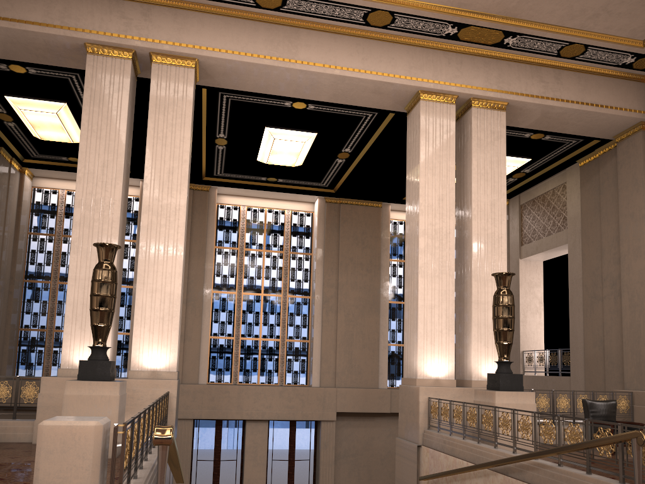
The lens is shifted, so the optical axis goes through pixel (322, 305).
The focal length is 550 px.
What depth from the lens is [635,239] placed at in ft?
36.8

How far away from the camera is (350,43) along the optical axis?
32.4ft

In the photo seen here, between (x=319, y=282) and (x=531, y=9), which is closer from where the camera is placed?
(x=531, y=9)

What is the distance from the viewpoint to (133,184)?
634 inches

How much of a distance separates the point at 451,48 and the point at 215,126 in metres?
5.29

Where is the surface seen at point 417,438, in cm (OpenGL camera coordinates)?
(160, -223, -929)

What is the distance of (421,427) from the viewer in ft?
30.4

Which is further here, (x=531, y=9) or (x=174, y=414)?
(x=531, y=9)

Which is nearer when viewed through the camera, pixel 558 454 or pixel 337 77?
pixel 558 454

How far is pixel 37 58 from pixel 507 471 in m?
9.88

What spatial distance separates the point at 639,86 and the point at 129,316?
1357 centimetres

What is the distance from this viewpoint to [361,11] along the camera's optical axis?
9.40 metres

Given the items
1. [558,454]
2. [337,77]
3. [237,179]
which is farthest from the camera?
[237,179]

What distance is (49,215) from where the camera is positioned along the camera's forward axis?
15620 mm

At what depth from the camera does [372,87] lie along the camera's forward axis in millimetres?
10175

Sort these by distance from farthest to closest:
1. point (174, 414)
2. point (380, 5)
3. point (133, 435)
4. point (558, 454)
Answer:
point (380, 5)
point (174, 414)
point (558, 454)
point (133, 435)

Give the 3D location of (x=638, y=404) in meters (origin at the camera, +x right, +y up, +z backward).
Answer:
(6.03, -1.88, -10.59)

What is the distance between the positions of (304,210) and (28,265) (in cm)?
802

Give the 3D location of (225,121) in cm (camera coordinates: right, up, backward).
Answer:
(-212, 402, -1210)

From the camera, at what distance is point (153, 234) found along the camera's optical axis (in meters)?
8.97

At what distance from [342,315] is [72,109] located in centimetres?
873

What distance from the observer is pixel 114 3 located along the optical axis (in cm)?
906

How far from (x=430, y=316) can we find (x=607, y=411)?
129 inches
